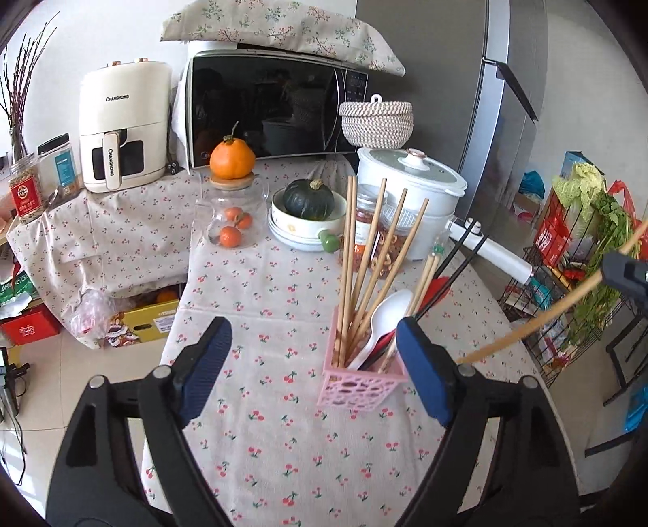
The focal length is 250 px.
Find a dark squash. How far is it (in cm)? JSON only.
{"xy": [307, 198], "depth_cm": 44.3}
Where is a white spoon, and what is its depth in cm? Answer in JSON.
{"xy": [392, 308], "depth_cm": 22.5}
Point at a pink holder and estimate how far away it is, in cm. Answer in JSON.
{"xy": [345, 388], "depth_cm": 21.6}
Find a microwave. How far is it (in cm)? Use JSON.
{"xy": [284, 99], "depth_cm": 47.5}
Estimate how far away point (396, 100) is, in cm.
66.2
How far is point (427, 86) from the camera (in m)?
0.554
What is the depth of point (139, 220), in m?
0.462
